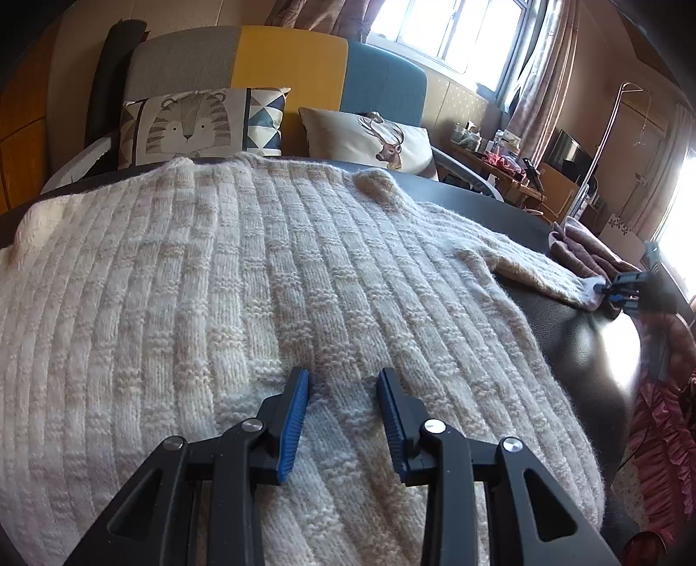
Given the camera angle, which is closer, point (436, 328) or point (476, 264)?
point (436, 328)

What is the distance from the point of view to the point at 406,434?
2.98 inches

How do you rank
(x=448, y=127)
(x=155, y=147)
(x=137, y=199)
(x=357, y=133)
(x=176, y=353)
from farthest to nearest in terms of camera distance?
(x=448, y=127)
(x=357, y=133)
(x=155, y=147)
(x=137, y=199)
(x=176, y=353)

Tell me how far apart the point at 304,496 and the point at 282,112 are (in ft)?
2.899

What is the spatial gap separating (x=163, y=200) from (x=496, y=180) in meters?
1.331

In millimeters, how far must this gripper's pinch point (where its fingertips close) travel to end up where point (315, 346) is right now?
19

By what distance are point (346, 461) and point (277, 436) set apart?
37 millimetres

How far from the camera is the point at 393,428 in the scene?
0.279 feet

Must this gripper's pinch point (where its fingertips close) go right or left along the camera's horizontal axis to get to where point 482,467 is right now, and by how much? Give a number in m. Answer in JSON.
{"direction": "right", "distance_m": 0.044}

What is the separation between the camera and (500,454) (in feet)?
0.206

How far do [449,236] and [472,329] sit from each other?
0.414 feet

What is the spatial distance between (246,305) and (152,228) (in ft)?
0.374

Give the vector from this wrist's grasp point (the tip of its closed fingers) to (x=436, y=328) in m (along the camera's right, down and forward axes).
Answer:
(0.058, -0.020, 0.025)

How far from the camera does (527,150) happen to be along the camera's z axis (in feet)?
3.872

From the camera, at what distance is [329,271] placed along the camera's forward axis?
170 millimetres

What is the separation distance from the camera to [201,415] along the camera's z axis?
0.302 ft

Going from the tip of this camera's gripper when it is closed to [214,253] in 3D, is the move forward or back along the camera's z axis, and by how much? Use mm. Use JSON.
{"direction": "forward", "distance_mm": 27}

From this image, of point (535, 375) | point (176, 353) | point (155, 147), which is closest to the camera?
point (176, 353)

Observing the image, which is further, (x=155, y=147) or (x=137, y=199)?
(x=155, y=147)

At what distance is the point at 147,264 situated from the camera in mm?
138

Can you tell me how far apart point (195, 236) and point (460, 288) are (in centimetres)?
20.0

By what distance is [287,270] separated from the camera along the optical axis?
0.533ft

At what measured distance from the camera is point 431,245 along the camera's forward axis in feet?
0.742

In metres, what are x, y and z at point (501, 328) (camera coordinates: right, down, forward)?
(0.116, 0.017, 0.169)

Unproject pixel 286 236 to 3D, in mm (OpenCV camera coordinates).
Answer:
(-41, -50, 187)

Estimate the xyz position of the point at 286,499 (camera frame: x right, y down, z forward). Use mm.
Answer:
(-21, 72, 79)

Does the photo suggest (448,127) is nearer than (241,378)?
No
